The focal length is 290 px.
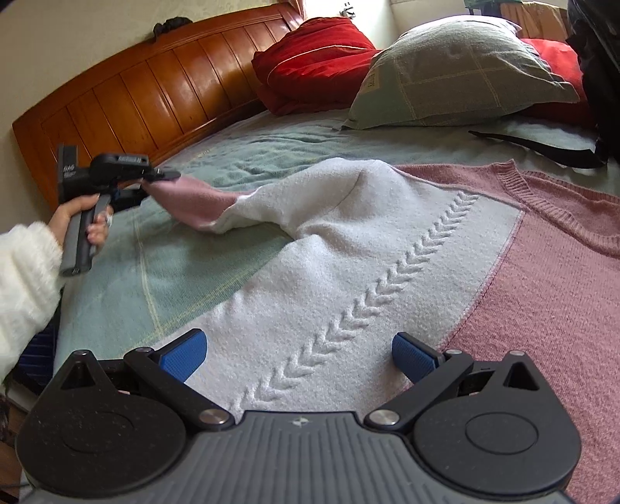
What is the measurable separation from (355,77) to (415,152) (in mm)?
421

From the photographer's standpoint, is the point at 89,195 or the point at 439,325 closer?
the point at 439,325

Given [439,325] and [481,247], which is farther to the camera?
[481,247]

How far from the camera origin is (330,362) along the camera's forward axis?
0.492 ft

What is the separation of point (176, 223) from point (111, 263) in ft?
0.430

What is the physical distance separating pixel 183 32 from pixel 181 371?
4.538 feet

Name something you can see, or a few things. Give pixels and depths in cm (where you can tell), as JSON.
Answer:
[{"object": "black strap", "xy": [543, 149]}, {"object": "sweater", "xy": [348, 271], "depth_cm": 20.1}, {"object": "fluffy white sleeve", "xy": [27, 282]}]

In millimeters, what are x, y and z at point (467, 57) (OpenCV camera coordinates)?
(281, -346, 324)

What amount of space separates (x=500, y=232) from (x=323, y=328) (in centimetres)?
15.1

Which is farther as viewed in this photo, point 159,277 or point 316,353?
point 159,277

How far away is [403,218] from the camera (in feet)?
0.754

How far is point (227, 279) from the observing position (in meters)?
0.255

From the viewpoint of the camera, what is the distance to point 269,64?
83.4 centimetres

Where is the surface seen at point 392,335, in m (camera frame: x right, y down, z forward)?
(0.051, 0.039, 0.150)

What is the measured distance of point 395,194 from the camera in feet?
0.824

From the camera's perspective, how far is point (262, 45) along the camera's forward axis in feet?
3.572

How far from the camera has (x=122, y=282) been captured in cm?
32.3

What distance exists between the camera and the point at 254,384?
6.10 inches
